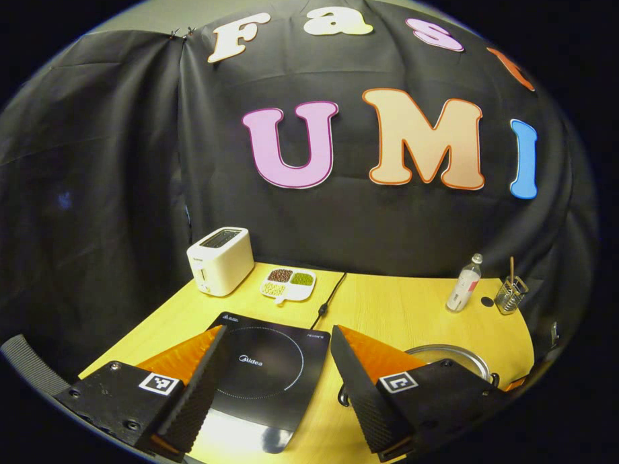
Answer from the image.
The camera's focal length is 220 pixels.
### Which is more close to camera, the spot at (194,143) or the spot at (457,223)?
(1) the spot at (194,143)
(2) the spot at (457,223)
2

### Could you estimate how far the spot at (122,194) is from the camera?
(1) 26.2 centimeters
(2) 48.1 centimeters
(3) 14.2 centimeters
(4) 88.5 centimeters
2

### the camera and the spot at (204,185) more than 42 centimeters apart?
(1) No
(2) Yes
2

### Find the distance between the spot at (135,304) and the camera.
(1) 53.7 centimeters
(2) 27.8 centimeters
1

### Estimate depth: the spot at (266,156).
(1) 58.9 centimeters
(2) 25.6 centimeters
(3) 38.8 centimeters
1

